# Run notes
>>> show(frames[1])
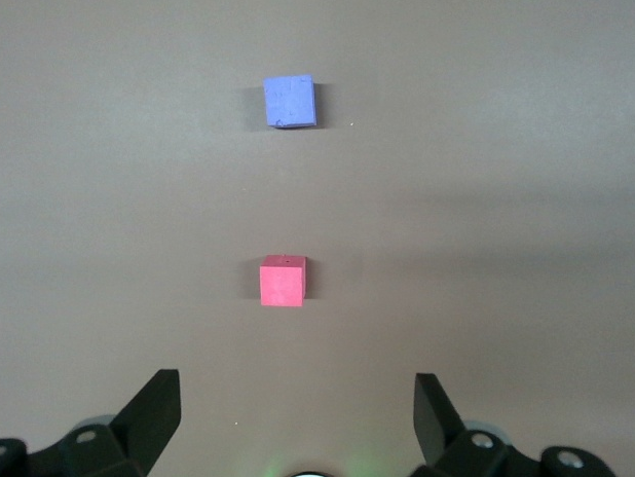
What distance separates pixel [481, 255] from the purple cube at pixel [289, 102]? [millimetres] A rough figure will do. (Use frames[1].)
358 mm
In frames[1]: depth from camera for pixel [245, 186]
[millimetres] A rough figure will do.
595 mm
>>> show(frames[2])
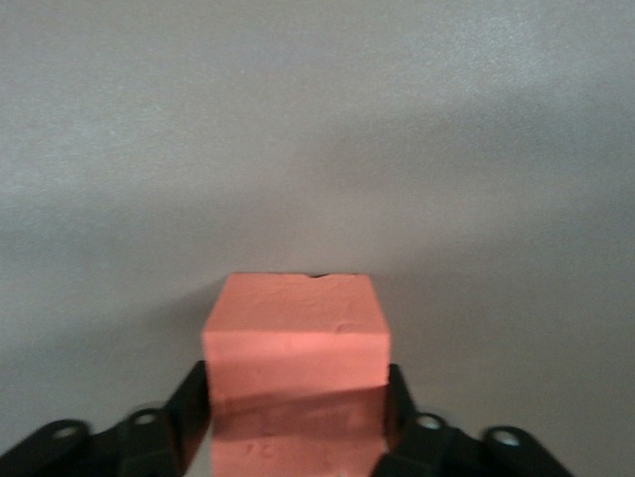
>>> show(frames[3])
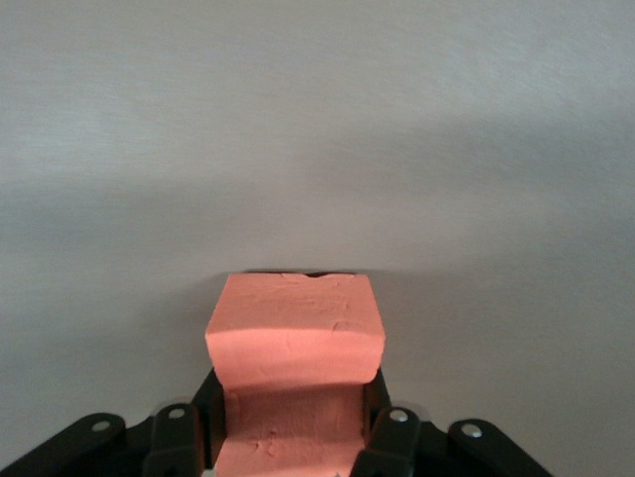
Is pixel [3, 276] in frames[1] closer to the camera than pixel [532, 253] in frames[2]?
No
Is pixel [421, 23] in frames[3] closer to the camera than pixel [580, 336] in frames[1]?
Yes
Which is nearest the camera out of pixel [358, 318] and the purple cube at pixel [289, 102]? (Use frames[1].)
The purple cube at pixel [289, 102]
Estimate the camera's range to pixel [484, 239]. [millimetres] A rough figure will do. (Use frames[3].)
187 mm
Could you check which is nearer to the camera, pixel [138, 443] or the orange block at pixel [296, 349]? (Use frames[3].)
Pixel [138, 443]
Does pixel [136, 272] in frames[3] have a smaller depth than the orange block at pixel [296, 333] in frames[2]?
No
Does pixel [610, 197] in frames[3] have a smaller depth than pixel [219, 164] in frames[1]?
Yes
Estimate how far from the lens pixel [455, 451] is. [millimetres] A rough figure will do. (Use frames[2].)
105 mm
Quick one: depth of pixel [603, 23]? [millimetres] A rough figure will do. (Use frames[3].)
166 mm
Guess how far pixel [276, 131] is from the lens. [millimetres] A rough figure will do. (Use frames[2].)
164 mm
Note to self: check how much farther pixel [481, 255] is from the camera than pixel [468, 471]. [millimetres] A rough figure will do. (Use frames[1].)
508 mm
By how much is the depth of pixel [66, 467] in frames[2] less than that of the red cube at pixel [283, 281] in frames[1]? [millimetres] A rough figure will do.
466 mm
